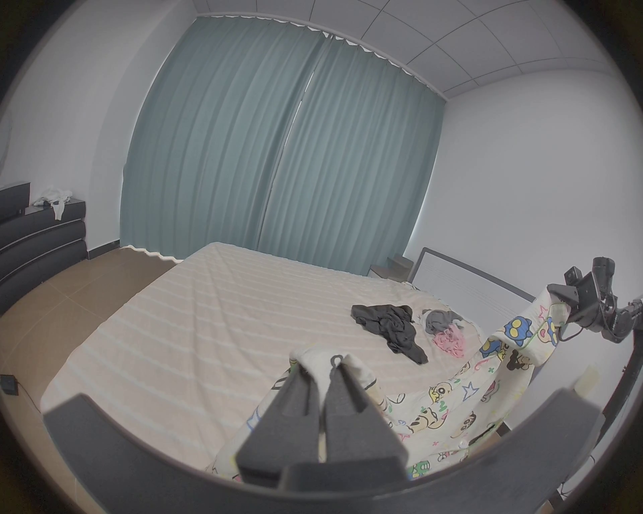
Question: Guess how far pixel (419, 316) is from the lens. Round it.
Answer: It's roughly 102 centimeters from the lens.

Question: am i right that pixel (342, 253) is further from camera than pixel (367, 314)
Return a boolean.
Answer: true

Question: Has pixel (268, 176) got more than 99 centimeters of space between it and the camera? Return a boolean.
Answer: true

